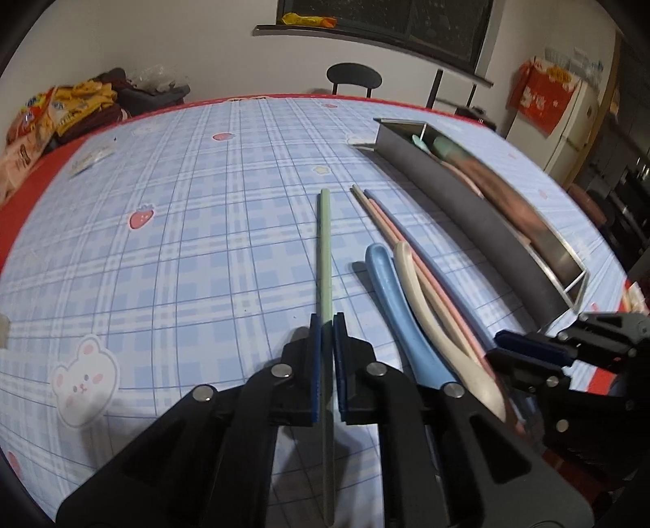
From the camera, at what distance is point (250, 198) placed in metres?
0.196

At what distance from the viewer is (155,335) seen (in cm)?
11.3

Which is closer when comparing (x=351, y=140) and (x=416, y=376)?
(x=416, y=376)

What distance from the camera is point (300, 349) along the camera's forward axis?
0.093 meters

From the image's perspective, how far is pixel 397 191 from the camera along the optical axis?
23.1cm

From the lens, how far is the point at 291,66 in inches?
35.75

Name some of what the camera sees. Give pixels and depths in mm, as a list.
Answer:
- pink chopstick (424,269): 164 mm
- blue spoon (399,309): 139 mm
- long green chopstick (325,248): 166 mm
- black chair (353,77): 879 mm
- cream spoon (434,321): 134 mm

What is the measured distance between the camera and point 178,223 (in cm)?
16.8

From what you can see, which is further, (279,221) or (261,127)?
(261,127)

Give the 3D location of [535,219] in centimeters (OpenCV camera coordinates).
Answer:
(22.4, -4.4, 19.4)

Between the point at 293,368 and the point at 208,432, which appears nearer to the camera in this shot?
the point at 208,432

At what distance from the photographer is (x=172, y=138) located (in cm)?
26.5

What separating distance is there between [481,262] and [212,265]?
0.686 ft

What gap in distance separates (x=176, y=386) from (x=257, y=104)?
437mm

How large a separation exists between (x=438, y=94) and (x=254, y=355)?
1702 millimetres

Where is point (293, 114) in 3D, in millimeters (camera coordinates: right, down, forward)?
(-50, -231, 345)

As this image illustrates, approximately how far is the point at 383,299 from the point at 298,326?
0.169 ft

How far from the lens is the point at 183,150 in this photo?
243 mm
